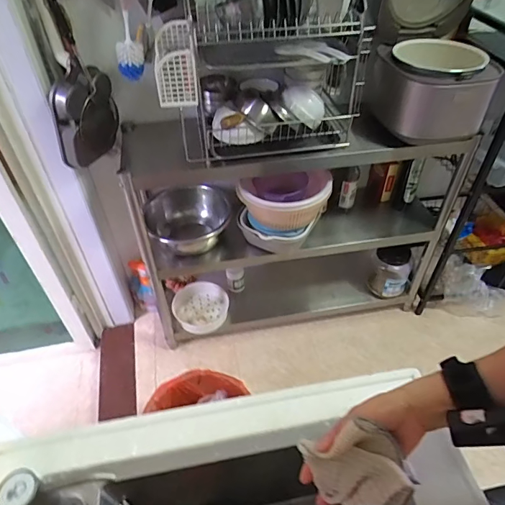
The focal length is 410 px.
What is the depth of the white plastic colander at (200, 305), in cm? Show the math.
Opposite edges: (171, 308), (228, 308)
True span ≈ 22.8 cm
Span in the image = 228 - 171 = 57 px
Depth = focal length × true span / span in the image = 410 × 22.8 / 57 = 164.0 cm
